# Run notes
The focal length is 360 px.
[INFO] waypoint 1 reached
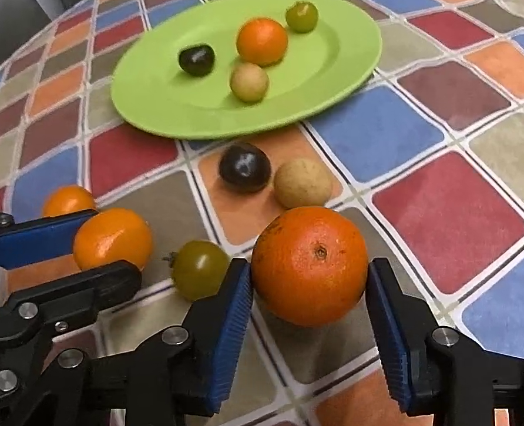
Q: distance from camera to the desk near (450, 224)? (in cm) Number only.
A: 16.7
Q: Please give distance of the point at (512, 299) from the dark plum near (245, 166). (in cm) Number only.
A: 15.0
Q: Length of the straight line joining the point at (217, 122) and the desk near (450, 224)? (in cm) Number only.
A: 14.5
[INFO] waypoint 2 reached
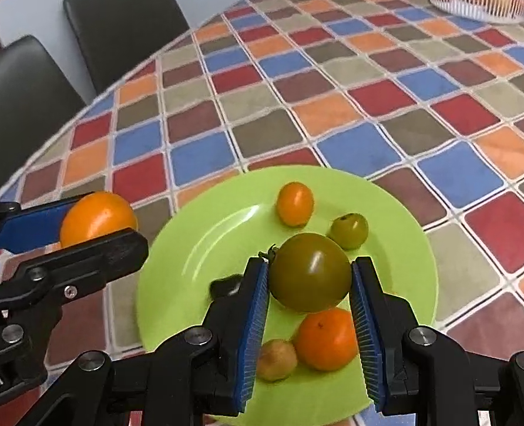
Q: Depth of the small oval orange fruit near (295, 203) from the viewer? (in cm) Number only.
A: 28.4
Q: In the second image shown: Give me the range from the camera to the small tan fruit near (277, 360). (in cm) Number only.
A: 20.7
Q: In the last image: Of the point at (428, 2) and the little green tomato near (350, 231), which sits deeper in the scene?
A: point at (428, 2)
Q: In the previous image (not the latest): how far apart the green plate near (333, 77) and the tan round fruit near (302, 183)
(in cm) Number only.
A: 9.8
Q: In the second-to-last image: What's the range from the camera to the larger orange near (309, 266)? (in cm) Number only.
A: 10.9
